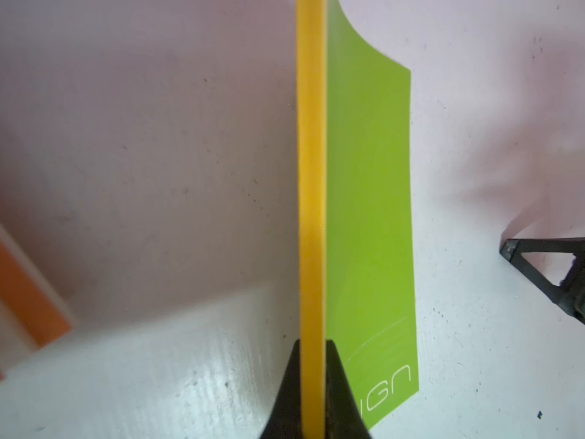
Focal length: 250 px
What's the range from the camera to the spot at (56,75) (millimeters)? 103
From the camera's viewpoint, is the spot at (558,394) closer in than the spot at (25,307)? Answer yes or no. No.
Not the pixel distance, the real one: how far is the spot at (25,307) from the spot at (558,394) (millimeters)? 450
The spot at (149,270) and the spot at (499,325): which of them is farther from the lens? spot at (499,325)
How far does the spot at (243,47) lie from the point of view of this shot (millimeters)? 125
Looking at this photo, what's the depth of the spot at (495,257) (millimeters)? 201
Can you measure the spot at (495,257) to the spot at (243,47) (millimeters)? 244
